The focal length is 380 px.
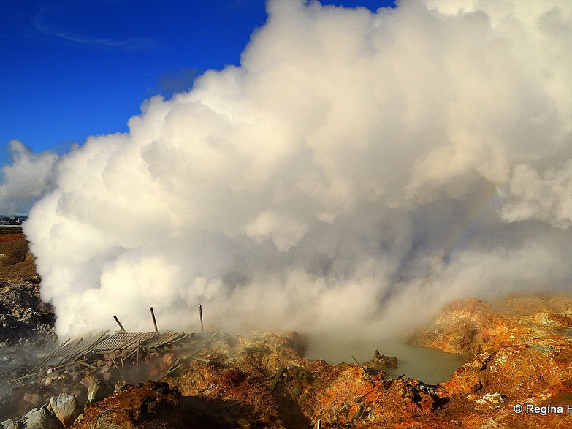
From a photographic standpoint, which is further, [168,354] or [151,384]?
[168,354]

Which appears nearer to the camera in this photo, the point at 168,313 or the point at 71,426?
the point at 71,426

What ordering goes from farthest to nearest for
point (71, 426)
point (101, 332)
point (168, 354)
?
point (101, 332)
point (168, 354)
point (71, 426)

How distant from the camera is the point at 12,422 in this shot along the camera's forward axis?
811 centimetres

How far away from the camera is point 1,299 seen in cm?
1610

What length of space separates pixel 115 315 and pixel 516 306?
50.7ft

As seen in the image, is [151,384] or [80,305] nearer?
[151,384]

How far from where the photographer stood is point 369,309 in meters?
16.5

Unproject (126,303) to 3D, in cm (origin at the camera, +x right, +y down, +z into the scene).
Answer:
(-633, 354, 1511)

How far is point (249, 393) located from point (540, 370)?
6.63 metres

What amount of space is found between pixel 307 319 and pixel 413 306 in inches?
183

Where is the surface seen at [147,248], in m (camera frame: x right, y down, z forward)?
(-5.92, 1.48, 16.37)

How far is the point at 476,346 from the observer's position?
41.4 feet

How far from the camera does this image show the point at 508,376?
8.49 meters

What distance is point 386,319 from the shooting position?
52.1 feet

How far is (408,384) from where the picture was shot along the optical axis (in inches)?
341

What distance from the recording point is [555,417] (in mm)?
6308

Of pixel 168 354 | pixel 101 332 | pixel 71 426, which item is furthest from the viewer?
pixel 101 332

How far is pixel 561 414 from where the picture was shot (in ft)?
20.8

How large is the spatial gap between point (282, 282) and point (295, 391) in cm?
738

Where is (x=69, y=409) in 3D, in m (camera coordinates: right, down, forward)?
(-4.69, 4.22, 8.26)

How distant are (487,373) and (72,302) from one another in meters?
15.1

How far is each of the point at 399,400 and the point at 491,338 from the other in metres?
6.38
